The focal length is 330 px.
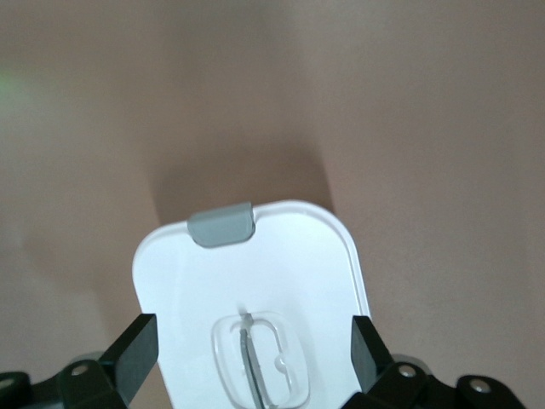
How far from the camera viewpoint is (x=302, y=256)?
310 mm

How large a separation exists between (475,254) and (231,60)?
0.413m

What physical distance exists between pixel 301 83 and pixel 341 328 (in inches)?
11.82

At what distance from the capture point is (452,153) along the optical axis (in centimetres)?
41.4

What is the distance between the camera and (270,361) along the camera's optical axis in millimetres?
344

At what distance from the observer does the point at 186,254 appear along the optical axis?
1.079 ft

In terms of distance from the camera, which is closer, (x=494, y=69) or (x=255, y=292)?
(x=255, y=292)

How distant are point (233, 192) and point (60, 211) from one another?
291mm

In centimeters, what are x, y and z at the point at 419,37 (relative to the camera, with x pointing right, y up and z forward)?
(17.3, 20.6, 39.4)

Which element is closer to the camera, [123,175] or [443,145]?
[443,145]

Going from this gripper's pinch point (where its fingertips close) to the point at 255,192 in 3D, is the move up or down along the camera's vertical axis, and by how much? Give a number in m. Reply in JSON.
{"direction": "up", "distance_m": 0.085}

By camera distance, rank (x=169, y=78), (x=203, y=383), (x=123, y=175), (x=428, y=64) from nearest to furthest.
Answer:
(x=203, y=383) < (x=428, y=64) < (x=169, y=78) < (x=123, y=175)

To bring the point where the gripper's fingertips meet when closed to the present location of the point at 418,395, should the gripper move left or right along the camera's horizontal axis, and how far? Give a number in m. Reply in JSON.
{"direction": "right", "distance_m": 0.051}

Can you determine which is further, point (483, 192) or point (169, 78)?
point (169, 78)

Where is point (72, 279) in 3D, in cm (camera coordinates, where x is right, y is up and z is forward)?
(-33.9, -12.0, 54.8)

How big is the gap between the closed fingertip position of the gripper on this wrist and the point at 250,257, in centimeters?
15.5

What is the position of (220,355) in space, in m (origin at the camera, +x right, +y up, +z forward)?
(-0.058, -0.158, 0.352)

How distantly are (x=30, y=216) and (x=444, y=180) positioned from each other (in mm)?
631

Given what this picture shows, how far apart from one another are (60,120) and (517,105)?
2.038 ft

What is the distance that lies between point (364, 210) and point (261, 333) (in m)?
0.214

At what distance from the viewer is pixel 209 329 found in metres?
0.346

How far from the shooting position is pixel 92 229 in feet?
1.712

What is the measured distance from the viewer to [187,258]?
330 mm

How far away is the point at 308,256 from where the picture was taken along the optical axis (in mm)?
309

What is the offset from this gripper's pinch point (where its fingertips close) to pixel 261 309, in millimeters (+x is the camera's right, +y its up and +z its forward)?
(-3, -39, 166)

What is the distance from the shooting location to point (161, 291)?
344 mm

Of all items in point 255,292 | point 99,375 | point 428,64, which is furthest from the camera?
point 428,64
